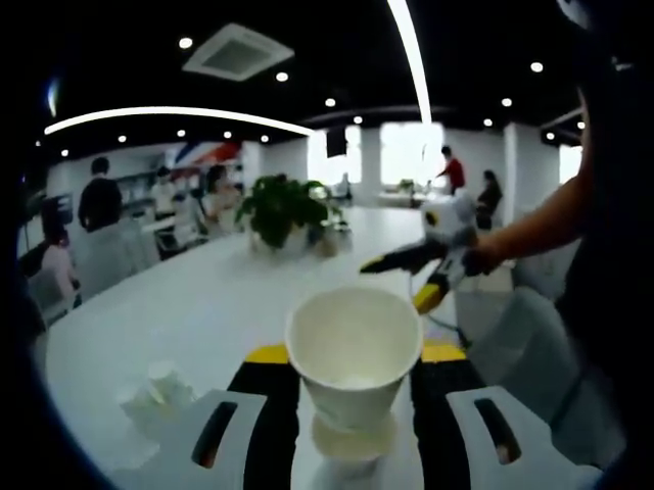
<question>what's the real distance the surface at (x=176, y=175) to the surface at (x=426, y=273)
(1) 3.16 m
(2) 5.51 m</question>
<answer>2</answer>
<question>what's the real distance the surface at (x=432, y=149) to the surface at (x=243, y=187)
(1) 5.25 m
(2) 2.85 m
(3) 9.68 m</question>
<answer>1</answer>
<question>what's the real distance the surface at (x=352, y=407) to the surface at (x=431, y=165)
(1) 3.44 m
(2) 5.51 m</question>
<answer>2</answer>
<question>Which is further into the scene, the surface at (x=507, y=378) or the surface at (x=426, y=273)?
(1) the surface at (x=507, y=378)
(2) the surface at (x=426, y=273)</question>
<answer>2</answer>
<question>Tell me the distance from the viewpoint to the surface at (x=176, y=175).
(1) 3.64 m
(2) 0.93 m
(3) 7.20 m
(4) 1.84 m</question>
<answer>1</answer>
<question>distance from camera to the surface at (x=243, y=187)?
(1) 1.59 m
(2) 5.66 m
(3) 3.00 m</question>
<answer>2</answer>
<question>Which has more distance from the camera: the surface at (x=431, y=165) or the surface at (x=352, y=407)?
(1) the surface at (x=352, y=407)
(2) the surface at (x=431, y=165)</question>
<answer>2</answer>
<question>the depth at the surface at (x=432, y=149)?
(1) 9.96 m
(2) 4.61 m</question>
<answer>2</answer>
